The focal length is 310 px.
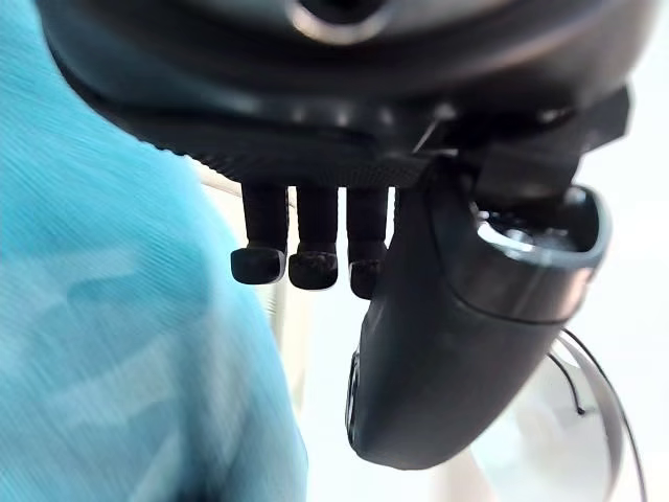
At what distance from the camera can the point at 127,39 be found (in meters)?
0.04

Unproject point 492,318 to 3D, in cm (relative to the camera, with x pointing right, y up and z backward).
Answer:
(2.4, -0.8, -5.2)

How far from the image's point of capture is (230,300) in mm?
136

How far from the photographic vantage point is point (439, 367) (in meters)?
0.06

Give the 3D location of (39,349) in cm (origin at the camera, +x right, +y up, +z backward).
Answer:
(-9.3, -2.5, -9.3)

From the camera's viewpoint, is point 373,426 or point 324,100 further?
point 373,426

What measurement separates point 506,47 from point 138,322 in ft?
0.42

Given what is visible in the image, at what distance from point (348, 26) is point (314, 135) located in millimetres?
17

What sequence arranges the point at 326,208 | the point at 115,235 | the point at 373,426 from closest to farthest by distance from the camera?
the point at 373,426 → the point at 115,235 → the point at 326,208

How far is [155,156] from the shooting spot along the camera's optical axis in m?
0.12

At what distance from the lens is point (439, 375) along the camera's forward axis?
0.06 metres

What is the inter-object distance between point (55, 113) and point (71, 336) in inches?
2.97

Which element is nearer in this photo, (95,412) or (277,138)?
(277,138)

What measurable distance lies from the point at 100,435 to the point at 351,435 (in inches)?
3.15

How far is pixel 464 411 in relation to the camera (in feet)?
0.22

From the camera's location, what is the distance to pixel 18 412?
0.09m

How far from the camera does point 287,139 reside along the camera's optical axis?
0.177 ft

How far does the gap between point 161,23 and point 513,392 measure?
8.2 centimetres

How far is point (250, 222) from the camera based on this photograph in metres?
0.13

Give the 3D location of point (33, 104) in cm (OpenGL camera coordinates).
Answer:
(-10.4, 5.4, -10.0)

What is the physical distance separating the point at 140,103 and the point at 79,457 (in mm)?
106

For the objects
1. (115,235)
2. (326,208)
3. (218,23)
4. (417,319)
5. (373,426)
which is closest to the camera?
(218,23)

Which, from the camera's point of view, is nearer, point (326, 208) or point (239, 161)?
point (239, 161)
